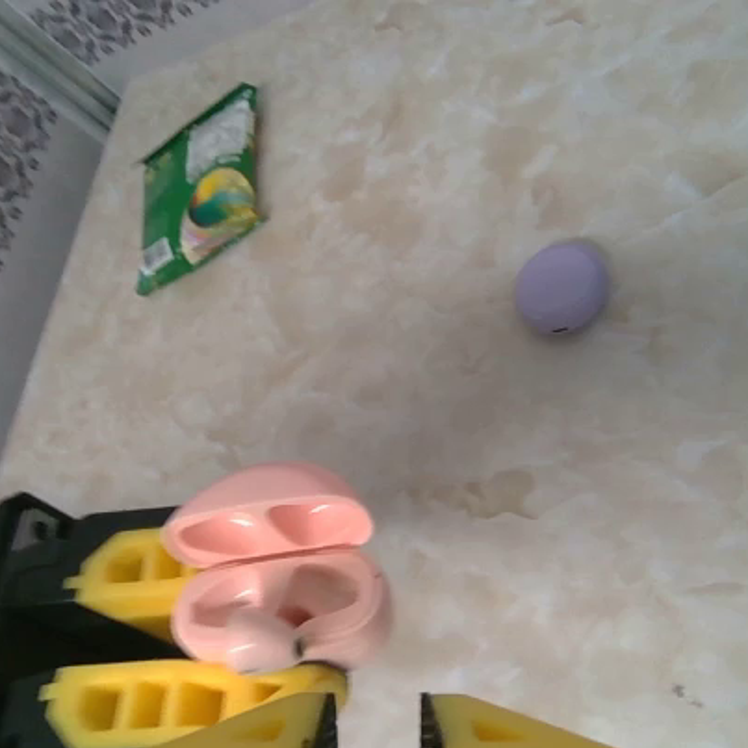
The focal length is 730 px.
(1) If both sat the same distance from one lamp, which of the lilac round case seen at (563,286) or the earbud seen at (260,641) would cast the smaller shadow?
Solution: the earbud
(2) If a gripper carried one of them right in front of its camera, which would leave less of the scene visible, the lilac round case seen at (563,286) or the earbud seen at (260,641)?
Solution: the lilac round case
